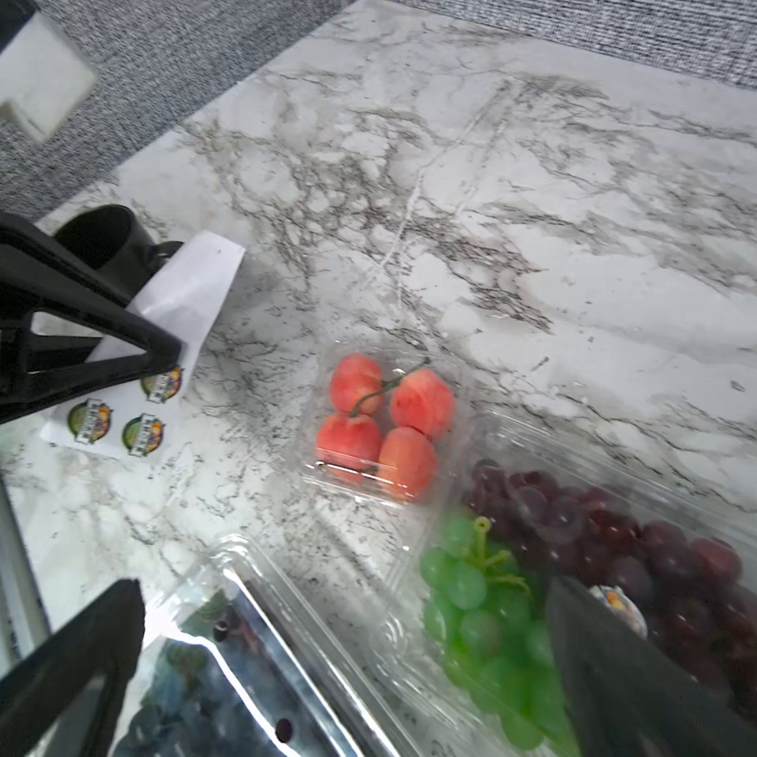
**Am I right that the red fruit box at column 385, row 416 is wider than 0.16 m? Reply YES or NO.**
NO

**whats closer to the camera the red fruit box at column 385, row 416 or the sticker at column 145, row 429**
the sticker

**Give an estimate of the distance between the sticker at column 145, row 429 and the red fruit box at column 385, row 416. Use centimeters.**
14.9 cm

